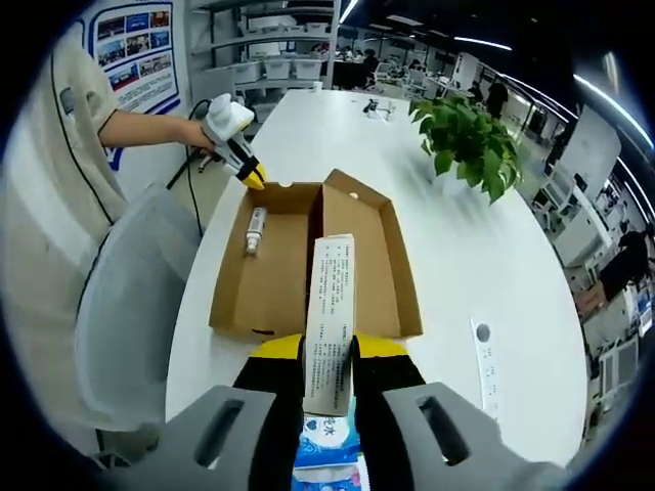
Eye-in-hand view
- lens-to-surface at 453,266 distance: 42.8 cm.
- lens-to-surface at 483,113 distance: 38.5 cm.
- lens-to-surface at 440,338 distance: 32.7 cm.
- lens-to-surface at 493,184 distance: 41.8 cm.
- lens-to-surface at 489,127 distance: 35.1 cm.
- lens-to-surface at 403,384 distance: 6.1 cm.
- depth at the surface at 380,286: 36.0 cm.
